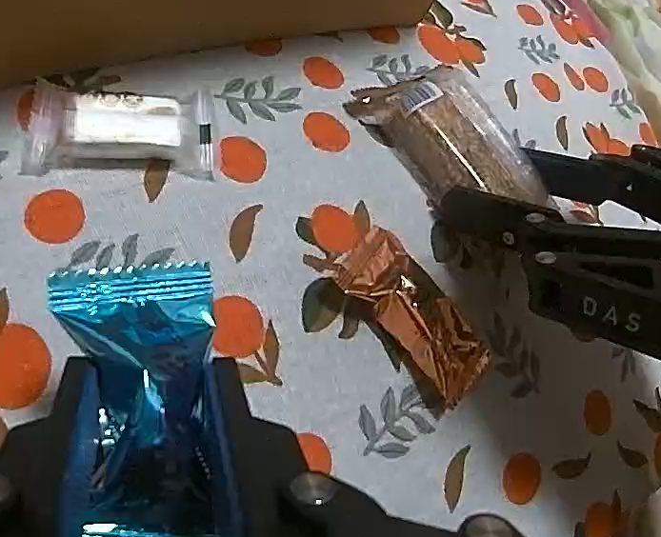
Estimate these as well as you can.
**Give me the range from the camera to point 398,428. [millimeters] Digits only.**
205

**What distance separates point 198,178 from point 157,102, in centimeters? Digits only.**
3.2

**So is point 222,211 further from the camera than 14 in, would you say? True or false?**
False.

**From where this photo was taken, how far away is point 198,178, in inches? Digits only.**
8.3

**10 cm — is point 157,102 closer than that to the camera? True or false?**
False.

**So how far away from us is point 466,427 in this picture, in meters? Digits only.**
0.217

